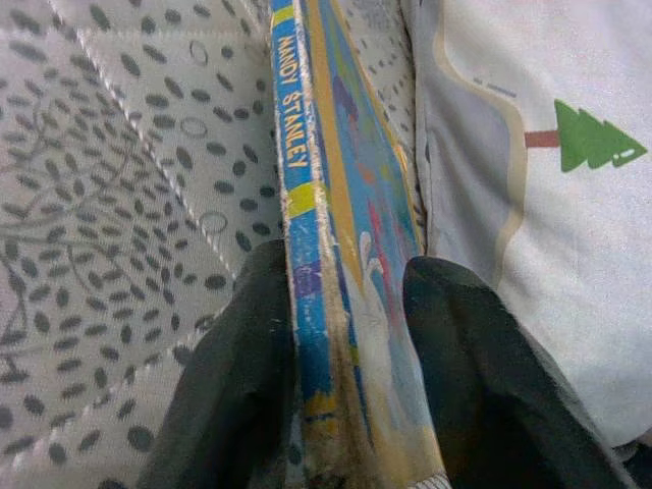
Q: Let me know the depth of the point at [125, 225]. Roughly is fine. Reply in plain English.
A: Estimated at 127 mm.
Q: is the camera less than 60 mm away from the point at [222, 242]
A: no
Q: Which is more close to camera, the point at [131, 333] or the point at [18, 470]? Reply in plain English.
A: Pretty sure it's the point at [18, 470].
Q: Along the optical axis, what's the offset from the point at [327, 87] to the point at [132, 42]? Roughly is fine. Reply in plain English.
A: Close to 30 mm.
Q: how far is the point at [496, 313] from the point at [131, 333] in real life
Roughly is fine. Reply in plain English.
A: They're about 97 mm apart.
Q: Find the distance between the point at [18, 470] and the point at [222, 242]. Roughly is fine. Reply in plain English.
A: ~82 mm
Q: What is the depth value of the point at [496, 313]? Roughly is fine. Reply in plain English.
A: 70 mm from the camera.
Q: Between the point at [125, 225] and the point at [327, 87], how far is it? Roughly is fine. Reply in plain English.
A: 74 mm or so.
